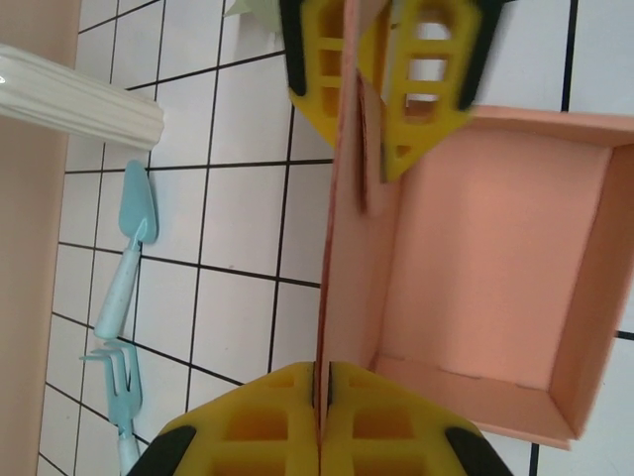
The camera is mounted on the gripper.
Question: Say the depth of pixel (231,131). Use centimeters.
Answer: 37.6

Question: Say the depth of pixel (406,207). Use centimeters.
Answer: 23.5

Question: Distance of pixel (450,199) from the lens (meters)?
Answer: 0.226

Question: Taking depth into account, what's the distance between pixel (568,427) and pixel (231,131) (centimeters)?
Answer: 33.9

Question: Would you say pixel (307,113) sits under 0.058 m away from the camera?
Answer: no

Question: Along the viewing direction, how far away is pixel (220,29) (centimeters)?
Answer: 39.3

